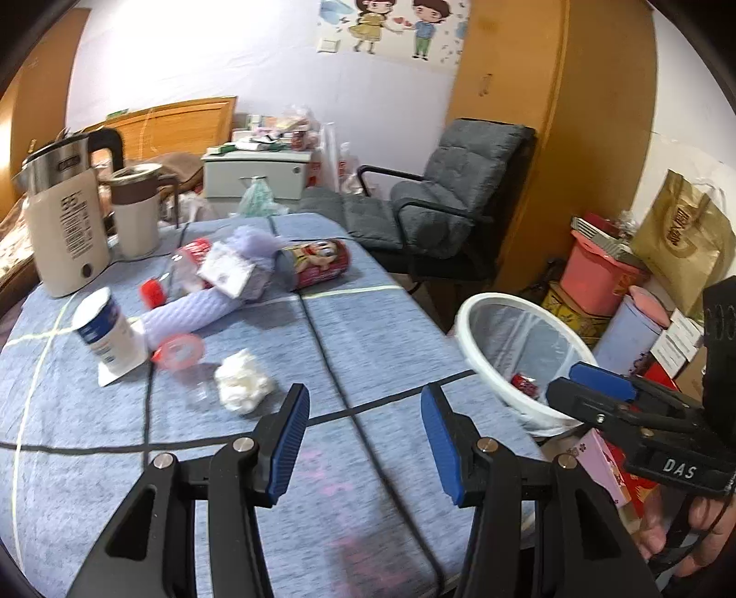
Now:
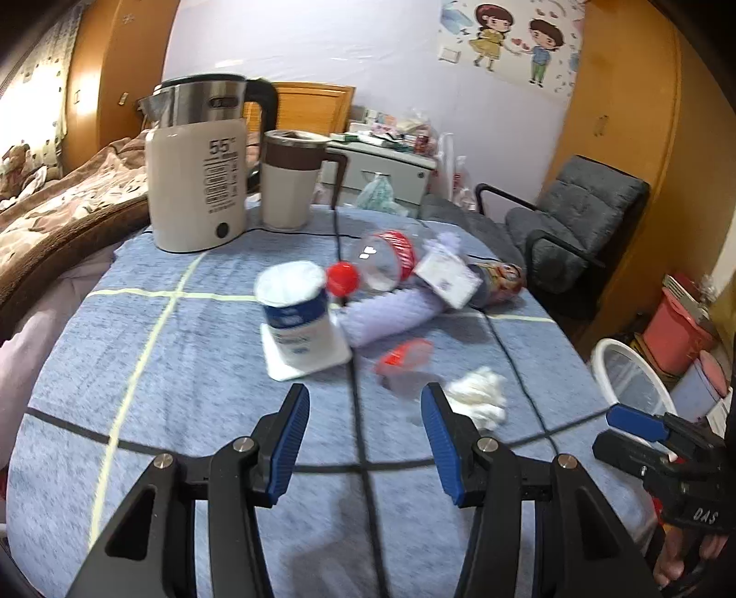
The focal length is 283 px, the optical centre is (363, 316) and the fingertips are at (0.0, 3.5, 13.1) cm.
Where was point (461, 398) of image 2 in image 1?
[226, 383]
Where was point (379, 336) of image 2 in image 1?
[169, 336]
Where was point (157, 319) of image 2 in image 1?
[40, 355]
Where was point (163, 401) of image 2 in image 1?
[41, 413]
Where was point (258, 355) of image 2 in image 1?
[94, 368]
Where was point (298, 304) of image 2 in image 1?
[89, 323]
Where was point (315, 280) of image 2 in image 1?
[101, 302]
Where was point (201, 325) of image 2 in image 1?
[64, 353]
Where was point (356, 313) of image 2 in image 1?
[147, 320]
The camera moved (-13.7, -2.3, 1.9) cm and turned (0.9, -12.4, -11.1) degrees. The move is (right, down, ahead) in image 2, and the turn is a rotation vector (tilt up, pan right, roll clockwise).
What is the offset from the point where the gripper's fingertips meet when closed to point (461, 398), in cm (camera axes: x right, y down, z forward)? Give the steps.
Match in image 1: (226, 383)
Lens distortion: too large to triangulate
Depth by eye ≈ 18.0 cm
Right of the camera ≈ 6.7 cm
Down from the camera ≈ 5.6 cm
From the fingertips = (right, down, depth) - fingertips = (6.7, 5.6, 18.0) - (0.0, 3.5, 13.1) = (6.7, 2.1, 4.9) cm
Between the fingers? no
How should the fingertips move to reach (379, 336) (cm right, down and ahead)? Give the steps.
Match in image 1: (169, 336)
Lens distortion: too large to triangulate
Depth by eye ≈ 22.6 cm
Right of the camera = (x - centre x) · depth / focal length = (379 - 363) · 22.6 / 283 = 1.3 cm
Down from the camera = (y - centre y) · depth / focal length = (336 - 316) · 22.6 / 283 = 1.6 cm
From the fingertips = (right, down, depth) - fingertips = (1.3, 1.6, 22.6) - (0.0, 3.5, 13.1) = (1.3, -1.9, 9.5) cm
Between the fingers? no
